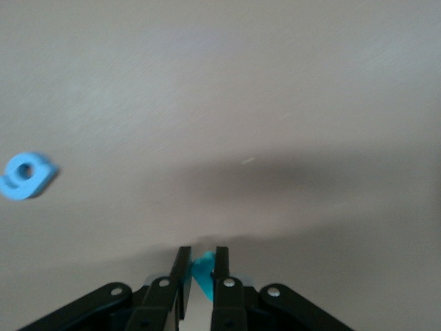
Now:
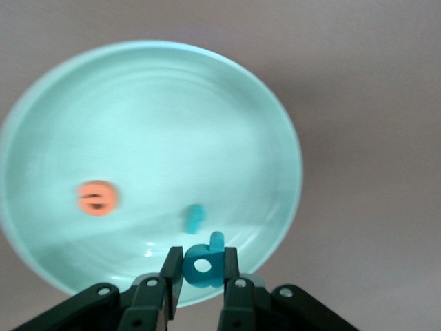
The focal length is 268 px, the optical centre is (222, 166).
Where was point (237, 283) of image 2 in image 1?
on the gripper
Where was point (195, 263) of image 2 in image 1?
moved
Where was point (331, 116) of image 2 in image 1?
out of view
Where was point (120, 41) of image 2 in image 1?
out of view
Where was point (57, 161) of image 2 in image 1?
out of view
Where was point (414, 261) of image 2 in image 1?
out of view
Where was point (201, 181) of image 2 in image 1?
out of view
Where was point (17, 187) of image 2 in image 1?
out of view
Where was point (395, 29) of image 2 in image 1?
out of view
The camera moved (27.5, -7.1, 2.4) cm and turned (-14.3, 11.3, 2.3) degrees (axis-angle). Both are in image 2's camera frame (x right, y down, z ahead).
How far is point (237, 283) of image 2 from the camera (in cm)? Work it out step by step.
Same point in image 1: it moves with the camera, so can't triangulate
Estimated depth ≈ 11.7 cm
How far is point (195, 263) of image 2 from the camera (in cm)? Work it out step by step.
Same point in image 1: it moved, so can't triangulate
Estimated depth ≈ 14.8 cm
